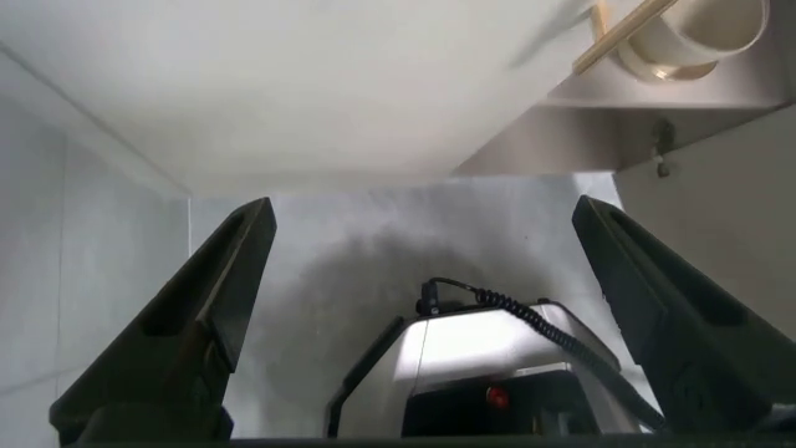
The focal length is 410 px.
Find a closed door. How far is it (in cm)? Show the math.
Location: (311, 86)
Endpoints: (64, 97), (545, 97)
Apparent size = 545 - 64 = 481 px
Actual size ~ 34.4 cm
Depth = focal length * actual size / apparent size = 410 * 34.4 / 481 = 29.3 cm
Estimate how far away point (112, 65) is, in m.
0.23
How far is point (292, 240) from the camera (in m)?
0.73
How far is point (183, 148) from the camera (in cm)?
37.7
